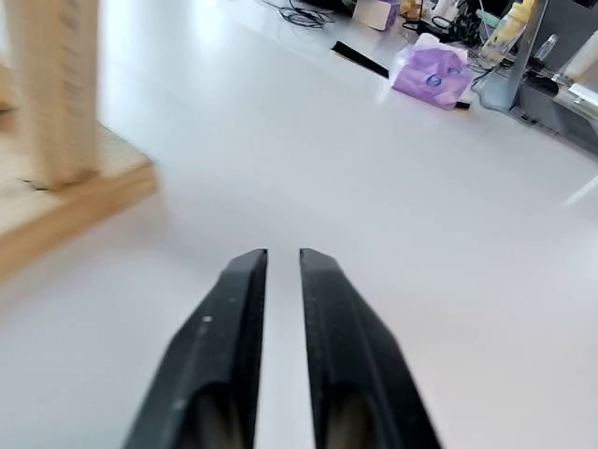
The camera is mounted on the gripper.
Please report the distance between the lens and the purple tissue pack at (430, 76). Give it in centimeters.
It's roughly 48.2 cm from the lens.
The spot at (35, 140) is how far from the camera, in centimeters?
The depth is 14.9 cm.
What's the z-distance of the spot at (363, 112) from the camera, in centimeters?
Its depth is about 41.6 cm.
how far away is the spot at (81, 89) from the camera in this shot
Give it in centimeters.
It's about 14.2 cm away.
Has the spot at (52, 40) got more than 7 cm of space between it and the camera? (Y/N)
Y
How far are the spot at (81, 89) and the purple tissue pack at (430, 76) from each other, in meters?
They're about 0.523 m apart.
